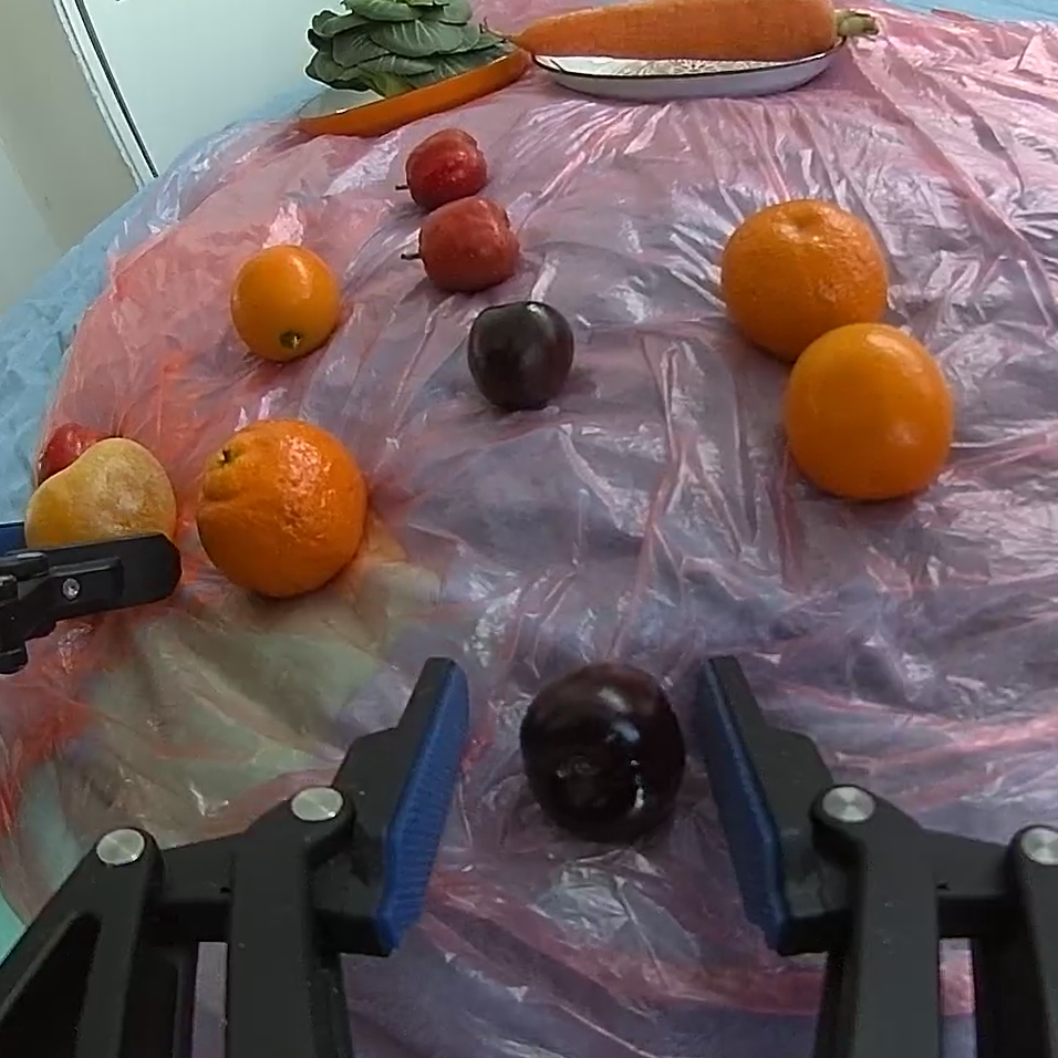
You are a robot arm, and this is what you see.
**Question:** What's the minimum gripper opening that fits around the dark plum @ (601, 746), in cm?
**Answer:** 2.6

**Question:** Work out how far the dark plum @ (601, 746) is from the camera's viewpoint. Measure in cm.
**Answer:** 10.0

